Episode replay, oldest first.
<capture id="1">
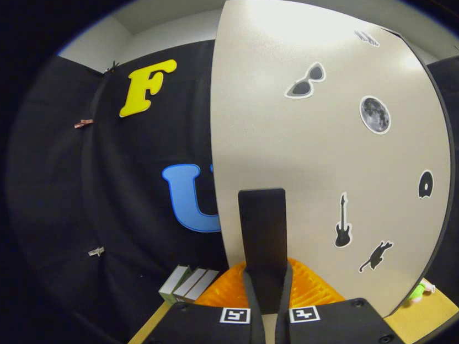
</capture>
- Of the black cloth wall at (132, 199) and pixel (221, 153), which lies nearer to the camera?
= pixel (221, 153)
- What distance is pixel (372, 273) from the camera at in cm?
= 13.3
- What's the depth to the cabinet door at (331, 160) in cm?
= 14.3
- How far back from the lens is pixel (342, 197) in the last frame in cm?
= 14.2
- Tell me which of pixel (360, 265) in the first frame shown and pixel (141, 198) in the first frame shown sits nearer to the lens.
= pixel (360, 265) in the first frame shown
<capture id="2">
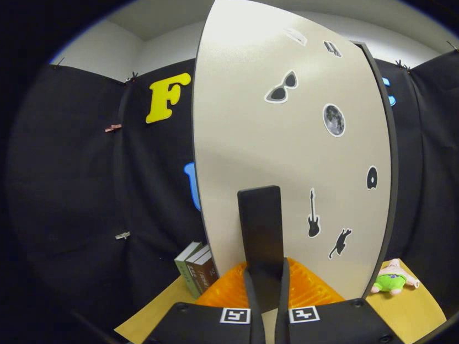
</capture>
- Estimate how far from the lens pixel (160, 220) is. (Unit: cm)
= 75.4
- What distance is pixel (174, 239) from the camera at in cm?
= 75.5
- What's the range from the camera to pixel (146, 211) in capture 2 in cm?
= 77.0
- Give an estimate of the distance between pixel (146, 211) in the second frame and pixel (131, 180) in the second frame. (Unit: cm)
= 18.2
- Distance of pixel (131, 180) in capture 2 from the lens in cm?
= 77.9
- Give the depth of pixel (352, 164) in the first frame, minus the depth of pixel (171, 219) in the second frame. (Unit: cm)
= -60.3
